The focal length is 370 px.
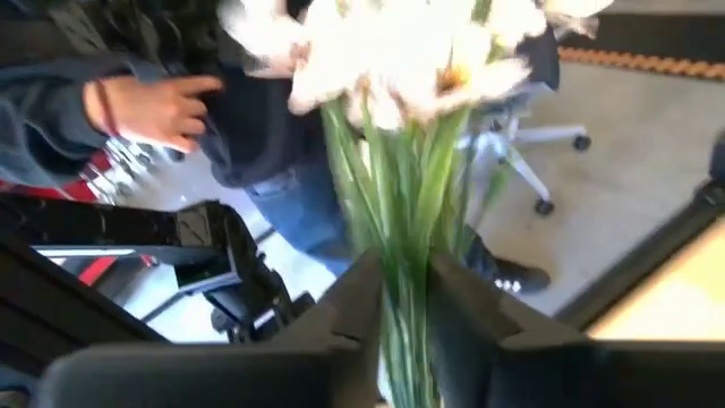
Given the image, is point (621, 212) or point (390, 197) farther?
point (621, 212)

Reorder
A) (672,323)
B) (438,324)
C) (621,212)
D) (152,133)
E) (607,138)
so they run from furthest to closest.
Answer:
(607,138), (621,212), (152,133), (672,323), (438,324)

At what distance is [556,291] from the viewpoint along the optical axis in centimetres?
126.7

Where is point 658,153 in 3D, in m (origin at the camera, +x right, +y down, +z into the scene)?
(1.206, -0.199, 1.486)

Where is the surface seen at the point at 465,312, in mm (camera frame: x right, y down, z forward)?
(19, 21, 69)

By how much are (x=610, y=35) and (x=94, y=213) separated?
2837 mm

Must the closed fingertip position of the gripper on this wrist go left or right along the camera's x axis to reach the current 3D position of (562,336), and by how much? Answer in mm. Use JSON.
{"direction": "right", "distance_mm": 21}

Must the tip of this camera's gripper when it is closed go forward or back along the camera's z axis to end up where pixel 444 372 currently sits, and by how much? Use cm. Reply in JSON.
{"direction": "back", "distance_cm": 2.7}

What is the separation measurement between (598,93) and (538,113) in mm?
306

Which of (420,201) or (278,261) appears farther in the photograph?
(278,261)

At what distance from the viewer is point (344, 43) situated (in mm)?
104

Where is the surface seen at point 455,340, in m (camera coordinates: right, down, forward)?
(0.019, 0.028, 0.075)

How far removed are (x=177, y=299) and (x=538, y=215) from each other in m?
1.934

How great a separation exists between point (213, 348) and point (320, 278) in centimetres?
184.3

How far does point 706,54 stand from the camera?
1781mm

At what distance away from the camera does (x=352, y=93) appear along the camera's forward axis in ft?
0.341

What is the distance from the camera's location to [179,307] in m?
2.029

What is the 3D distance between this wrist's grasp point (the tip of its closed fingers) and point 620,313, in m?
0.290

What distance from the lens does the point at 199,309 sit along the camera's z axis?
6.391 feet

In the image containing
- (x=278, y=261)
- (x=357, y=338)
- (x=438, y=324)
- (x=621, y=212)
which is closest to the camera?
(x=357, y=338)

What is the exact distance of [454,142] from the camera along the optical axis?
0.336ft

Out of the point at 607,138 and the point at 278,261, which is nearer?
the point at 607,138

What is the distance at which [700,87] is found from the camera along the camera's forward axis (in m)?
1.648

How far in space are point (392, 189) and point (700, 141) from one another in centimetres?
191.5

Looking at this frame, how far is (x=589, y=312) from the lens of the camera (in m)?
0.312

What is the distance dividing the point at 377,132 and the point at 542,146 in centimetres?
190.6

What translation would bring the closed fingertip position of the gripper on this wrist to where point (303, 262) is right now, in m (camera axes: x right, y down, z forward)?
(-0.323, 0.299, 1.860)
